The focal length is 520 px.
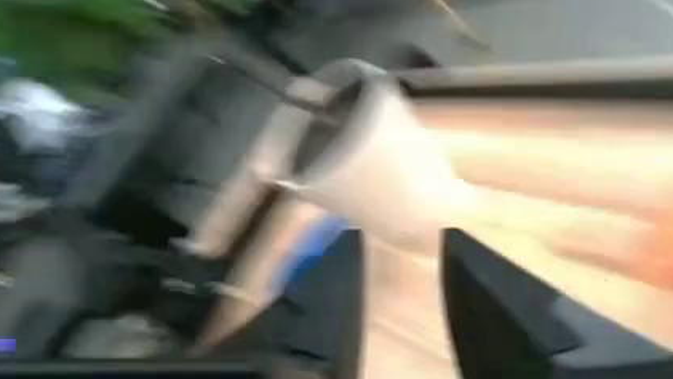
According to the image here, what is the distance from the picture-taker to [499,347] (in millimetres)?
73

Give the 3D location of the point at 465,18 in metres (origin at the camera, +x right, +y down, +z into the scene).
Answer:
(0.550, -0.725, 2.142)

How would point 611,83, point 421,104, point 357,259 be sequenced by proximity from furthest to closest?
point 421,104 → point 611,83 → point 357,259

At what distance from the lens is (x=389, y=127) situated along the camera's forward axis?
43.2cm

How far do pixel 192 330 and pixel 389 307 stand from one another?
0.31 metres

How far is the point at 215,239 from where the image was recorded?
0.73 meters

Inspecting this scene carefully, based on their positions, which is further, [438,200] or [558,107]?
[438,200]

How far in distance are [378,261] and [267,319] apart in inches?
17.27

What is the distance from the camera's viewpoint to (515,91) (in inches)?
19.39

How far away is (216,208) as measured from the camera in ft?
2.58

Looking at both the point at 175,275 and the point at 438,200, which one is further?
the point at 175,275

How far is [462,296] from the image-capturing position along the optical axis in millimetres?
88

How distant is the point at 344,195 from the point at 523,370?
361 millimetres

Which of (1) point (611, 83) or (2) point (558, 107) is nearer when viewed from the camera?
(1) point (611, 83)

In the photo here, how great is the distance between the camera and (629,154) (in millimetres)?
373

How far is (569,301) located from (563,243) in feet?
1.08

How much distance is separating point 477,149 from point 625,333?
442mm

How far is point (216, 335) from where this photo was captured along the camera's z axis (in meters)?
0.63

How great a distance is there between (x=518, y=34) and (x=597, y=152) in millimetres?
1625

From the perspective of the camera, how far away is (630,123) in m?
0.39

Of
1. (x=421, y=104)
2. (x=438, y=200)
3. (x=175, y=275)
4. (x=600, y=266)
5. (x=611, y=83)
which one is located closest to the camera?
(x=600, y=266)

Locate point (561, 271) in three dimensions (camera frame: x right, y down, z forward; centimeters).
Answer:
(15.9, 5.7, 36.3)

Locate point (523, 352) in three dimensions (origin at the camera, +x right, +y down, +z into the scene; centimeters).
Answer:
(2.4, 2.0, 6.5)
